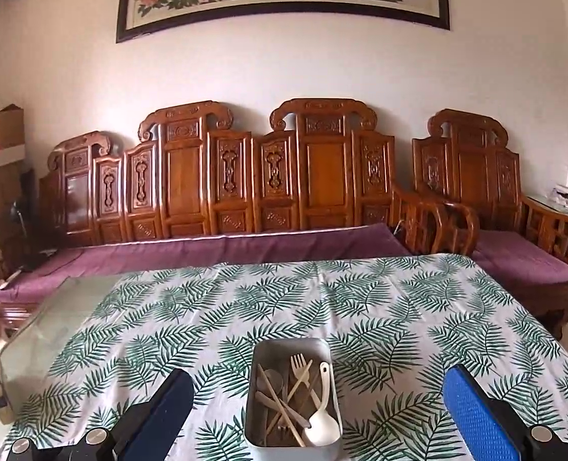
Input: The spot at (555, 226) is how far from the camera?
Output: Approximately 1.12 metres
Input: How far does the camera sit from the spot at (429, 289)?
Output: Approximately 0.70 metres
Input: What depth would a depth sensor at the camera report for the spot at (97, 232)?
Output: Approximately 1.54 metres
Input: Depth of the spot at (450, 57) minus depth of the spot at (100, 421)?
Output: Approximately 0.98 metres
